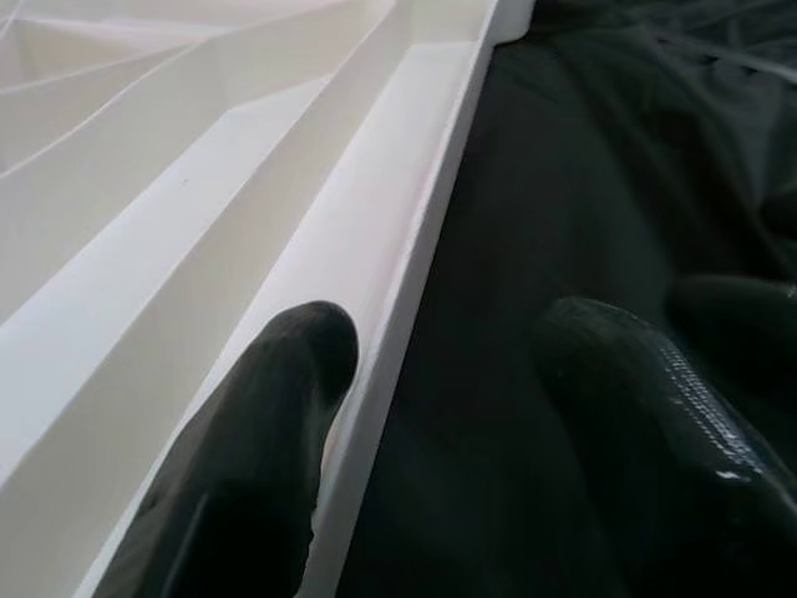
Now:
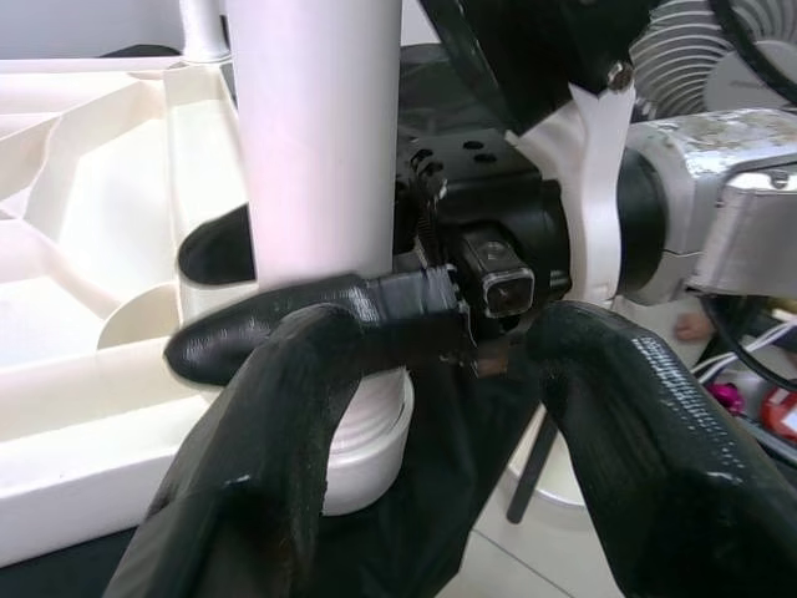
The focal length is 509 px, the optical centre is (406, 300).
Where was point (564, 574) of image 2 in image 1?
out of view
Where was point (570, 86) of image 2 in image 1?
out of view
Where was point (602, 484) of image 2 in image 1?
on the gripper
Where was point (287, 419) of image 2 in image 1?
on the gripper
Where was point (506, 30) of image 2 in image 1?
out of view
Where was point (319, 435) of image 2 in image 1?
on the gripper
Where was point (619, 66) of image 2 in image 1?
out of view
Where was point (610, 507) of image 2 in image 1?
on the gripper
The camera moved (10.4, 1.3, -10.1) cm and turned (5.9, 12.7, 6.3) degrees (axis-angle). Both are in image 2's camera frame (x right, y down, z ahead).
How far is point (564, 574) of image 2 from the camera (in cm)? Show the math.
Match in image 1: out of view, so can't triangulate
Depth by eye ≈ 80.2 cm
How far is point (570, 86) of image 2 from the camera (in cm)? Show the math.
Match in image 1: out of view, so can't triangulate
Depth by eye ≈ 11.4 cm
